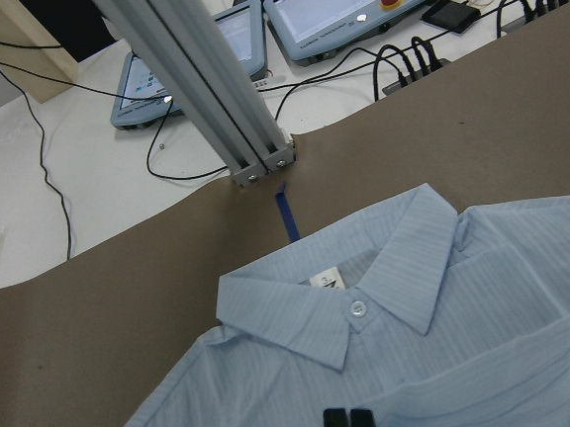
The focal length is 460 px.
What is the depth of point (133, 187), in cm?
71.7
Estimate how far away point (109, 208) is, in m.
0.709
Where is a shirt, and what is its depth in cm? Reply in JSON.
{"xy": [444, 287], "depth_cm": 34.3}
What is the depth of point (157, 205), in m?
0.673
